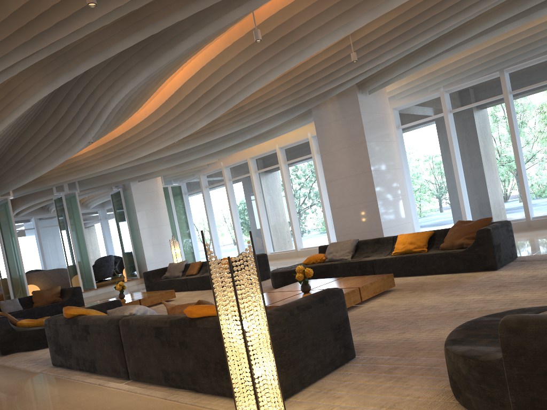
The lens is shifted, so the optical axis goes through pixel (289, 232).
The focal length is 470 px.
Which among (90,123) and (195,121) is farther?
(195,121)

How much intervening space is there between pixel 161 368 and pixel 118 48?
384cm

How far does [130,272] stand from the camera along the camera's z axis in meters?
17.0

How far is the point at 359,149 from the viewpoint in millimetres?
10031

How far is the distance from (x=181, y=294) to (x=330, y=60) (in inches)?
231

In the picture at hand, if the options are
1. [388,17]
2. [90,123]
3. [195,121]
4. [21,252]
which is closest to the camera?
[388,17]

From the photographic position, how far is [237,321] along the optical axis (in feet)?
7.57

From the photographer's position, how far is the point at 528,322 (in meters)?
1.91

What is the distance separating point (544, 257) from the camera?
6547 millimetres

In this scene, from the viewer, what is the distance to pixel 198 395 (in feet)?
11.6

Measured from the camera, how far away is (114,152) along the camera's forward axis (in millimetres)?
12262

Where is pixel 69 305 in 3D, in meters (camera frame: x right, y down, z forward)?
(-5.14, 1.70, 11.07)

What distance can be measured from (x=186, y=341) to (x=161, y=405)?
50 centimetres

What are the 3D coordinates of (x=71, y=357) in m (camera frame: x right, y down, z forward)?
(-2.32, 1.34, 5.05)

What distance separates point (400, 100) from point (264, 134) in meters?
3.69

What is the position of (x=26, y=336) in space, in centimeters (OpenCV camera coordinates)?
(-380, 150, 684)

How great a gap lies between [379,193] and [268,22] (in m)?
4.54

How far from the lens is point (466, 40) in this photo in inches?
319

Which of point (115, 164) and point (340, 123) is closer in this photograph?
point (340, 123)

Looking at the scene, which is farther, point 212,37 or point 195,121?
point 195,121

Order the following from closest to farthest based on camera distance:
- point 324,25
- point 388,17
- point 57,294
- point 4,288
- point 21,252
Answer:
1. point 324,25
2. point 388,17
3. point 57,294
4. point 4,288
5. point 21,252

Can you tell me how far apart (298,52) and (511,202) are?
6.33 metres

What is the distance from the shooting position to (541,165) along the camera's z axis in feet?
33.4
